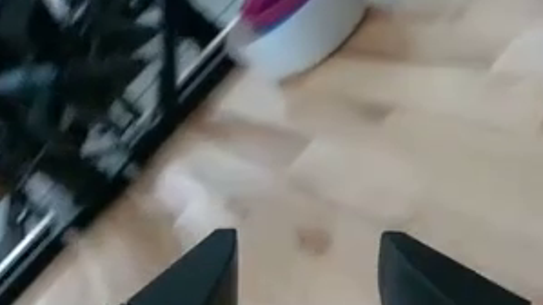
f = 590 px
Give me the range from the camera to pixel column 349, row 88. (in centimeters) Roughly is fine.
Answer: 49 centimeters.
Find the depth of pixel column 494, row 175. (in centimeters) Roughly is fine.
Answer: 31 centimeters.
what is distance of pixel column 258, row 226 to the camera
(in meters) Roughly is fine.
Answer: 0.43 meters.
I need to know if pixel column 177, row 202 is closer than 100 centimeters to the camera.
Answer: Yes.
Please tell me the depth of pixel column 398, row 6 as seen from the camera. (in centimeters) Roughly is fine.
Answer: 54 centimeters.
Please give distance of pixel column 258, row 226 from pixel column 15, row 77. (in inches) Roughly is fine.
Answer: 13 inches.
